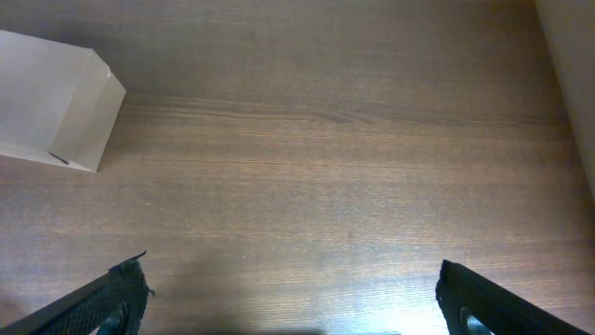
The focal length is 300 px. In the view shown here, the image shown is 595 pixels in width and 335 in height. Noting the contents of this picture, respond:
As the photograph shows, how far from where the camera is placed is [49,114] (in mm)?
334

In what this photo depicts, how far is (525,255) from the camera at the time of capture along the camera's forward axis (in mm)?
464

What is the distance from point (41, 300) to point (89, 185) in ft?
0.489

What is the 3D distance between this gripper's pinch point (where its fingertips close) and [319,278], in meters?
0.344

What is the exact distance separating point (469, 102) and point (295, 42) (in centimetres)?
32.6

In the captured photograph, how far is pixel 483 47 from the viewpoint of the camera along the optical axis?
1.870 feet

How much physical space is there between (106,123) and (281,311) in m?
0.357

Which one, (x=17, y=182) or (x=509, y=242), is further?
(x=509, y=242)

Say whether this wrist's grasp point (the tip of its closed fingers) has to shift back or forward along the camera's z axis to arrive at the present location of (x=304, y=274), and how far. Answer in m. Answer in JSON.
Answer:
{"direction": "forward", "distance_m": 0.320}

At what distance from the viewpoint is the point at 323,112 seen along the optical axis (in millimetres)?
489

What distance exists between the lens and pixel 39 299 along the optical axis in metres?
0.370

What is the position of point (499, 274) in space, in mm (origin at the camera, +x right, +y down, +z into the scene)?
(309, 162, 451)

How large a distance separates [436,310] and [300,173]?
0.273m

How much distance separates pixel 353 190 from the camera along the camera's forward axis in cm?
45.8

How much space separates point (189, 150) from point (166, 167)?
40 mm

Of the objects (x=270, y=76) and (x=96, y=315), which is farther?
(x=270, y=76)

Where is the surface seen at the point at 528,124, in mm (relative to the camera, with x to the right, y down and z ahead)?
(416, -75, 532)

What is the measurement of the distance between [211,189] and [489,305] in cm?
39.8

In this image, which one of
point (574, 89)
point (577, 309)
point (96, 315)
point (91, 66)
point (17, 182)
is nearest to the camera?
point (96, 315)

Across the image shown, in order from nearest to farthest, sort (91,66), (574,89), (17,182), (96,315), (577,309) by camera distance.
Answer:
1. (96,315)
2. (91,66)
3. (17,182)
4. (577,309)
5. (574,89)

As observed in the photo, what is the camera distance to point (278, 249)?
420 mm

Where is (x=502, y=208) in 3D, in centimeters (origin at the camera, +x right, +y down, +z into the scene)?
(33.4, 6.8, 48.1)

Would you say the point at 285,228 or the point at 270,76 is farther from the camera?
the point at 270,76

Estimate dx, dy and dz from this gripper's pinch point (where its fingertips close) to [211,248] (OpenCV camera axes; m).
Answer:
(-0.113, 0.078, 0.316)

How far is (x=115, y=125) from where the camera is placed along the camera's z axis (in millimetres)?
444

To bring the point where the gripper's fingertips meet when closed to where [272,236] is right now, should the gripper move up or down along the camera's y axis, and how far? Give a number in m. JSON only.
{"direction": "down", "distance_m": 0.064}

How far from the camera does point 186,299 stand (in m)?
0.389
